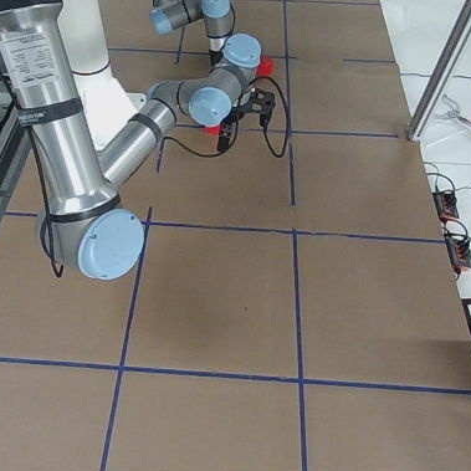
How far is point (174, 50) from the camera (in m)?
1.72
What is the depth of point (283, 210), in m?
1.28
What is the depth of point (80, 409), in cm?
97.4
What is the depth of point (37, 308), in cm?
110.7
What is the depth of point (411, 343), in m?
1.06
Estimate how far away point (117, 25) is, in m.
1.82
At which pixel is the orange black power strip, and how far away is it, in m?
(459, 246), 1.289 m
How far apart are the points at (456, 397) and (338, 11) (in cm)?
156.1
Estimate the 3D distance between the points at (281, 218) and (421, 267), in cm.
38.1
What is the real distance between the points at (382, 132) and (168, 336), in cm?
95.0
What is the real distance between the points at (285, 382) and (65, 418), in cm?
47.4
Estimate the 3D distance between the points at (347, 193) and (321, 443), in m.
0.69
